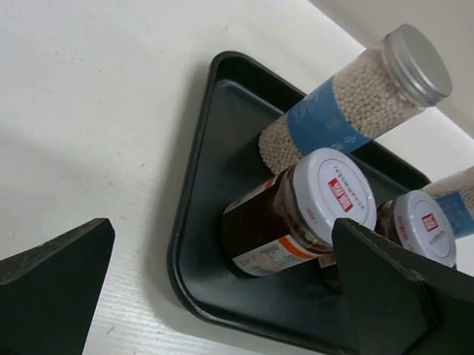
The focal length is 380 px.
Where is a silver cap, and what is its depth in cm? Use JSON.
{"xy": [413, 60], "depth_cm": 23.5}
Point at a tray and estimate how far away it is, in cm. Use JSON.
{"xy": [291, 307], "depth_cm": 29.2}
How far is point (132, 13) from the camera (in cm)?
32.0
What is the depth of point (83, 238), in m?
0.125
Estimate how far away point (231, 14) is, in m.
0.407
